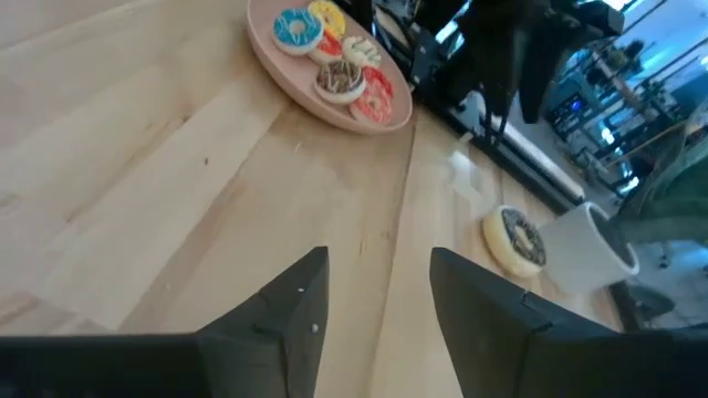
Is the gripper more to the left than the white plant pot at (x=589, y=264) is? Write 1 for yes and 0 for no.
1
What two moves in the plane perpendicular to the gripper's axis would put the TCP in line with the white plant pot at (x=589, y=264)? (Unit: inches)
Shift 10.2 inches to the right and 6.1 inches down.
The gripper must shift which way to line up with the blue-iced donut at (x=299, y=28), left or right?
I'd say left.
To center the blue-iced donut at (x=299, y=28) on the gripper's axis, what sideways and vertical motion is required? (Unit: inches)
To center the blue-iced donut at (x=299, y=28) on the tool axis, the gripper moves 2.5 inches to the left and 3.6 inches up.
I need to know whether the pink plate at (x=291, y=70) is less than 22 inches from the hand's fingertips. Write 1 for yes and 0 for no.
1
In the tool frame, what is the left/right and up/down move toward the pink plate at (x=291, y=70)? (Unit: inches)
The sideways and vertical offset from the gripper's axis to the pink plate at (x=291, y=70) is 2.7 inches to the left and 2.0 inches up.
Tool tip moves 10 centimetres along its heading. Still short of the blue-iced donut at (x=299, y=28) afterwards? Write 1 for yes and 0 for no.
1
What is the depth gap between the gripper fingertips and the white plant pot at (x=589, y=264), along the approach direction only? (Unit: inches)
10.3 inches ahead.
